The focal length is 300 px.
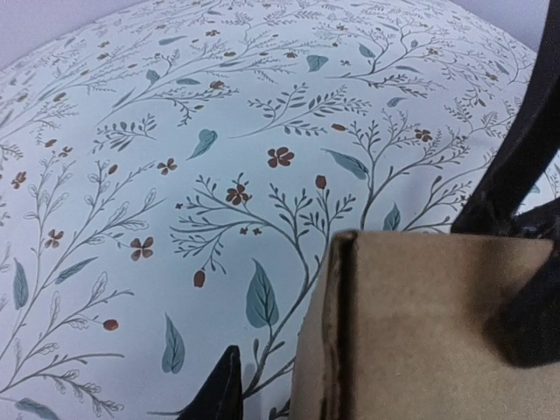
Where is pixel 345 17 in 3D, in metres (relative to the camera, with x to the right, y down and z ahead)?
(0.083, -0.231, 0.311)

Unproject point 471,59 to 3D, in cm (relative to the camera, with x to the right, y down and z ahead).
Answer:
(23.0, -17.3, 27.3)

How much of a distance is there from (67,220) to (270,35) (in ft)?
0.825

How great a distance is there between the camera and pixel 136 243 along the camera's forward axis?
142 millimetres

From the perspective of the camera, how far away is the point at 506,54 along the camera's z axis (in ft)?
1.001

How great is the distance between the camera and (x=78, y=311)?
12.0 centimetres

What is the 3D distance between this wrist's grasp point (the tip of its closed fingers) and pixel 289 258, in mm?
54

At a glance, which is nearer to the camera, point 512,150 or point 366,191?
point 512,150

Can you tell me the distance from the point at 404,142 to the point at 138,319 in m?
0.189

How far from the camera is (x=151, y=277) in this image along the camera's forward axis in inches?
5.21

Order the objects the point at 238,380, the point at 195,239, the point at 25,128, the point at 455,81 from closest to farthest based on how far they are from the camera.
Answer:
the point at 238,380 < the point at 195,239 < the point at 25,128 < the point at 455,81

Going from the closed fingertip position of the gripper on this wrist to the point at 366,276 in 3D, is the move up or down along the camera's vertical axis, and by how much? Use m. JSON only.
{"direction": "up", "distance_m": 0.042}

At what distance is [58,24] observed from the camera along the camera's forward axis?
0.319 metres

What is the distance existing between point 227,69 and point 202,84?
2.8 centimetres

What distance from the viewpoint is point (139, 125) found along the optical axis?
194mm

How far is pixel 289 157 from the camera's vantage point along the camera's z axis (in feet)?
0.575

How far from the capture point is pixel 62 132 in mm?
194

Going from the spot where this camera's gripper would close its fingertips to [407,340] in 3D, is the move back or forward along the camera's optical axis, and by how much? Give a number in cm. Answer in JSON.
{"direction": "back", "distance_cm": 5.7}

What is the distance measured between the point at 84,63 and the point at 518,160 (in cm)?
37.3

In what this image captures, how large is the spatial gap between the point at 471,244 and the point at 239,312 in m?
0.103

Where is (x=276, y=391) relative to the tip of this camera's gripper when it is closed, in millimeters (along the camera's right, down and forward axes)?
(-1, 23, 13)

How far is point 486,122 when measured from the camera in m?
0.205

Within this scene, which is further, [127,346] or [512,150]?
[127,346]

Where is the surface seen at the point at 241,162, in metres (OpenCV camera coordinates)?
(-0.021, -0.025, 0.173)

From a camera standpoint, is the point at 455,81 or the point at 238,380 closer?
the point at 238,380

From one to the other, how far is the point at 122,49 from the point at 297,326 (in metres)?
0.325

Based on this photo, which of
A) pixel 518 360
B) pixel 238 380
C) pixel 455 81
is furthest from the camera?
pixel 455 81
